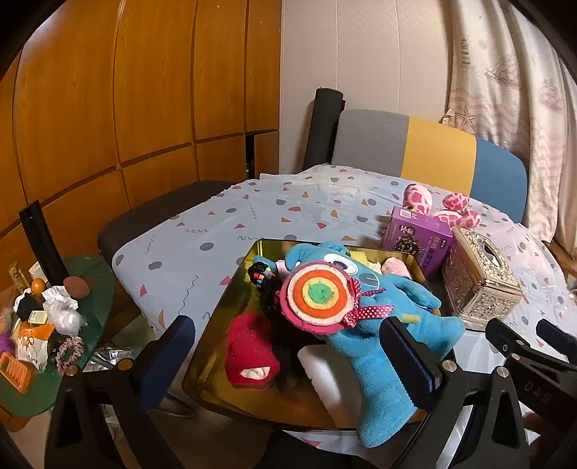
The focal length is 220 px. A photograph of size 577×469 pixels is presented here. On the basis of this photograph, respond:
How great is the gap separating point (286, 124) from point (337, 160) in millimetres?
572

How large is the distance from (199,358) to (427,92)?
149.3 centimetres

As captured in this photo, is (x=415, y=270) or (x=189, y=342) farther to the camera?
(x=415, y=270)

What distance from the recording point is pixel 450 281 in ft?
0.969

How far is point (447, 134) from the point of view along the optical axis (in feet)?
2.455

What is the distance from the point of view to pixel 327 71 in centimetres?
104.2

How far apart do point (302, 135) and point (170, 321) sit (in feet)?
4.727

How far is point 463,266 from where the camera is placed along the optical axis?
10.40 inches

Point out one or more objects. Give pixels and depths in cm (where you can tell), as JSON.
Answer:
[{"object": "round striped lollipop toy", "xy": [317, 296], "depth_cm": 15.7}, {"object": "blue plush", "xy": [379, 336]}, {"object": "gold tray", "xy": [216, 361], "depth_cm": 23.3}]

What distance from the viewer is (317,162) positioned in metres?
1.206

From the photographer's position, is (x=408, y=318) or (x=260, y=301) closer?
(x=408, y=318)

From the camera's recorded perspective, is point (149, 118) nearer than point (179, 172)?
Yes

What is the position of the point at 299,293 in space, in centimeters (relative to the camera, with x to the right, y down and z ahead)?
(1.0, 3.0, 16.0)

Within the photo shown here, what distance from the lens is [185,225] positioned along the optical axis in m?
0.531

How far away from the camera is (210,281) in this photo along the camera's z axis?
1.178 ft

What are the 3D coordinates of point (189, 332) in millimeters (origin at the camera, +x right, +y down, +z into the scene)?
(-49, 40, 99)

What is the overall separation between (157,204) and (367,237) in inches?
26.64

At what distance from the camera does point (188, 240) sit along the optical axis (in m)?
0.470
